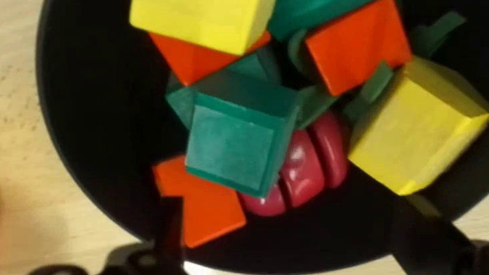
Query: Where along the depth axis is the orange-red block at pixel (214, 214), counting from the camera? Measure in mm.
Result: 197 millimeters
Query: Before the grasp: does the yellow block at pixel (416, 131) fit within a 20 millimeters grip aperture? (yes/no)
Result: no
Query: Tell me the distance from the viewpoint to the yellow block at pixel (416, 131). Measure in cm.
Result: 17.0 centimeters
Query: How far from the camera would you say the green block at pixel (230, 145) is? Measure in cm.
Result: 16.6 centimeters
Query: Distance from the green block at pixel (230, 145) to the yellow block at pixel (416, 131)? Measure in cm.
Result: 6.5 centimeters
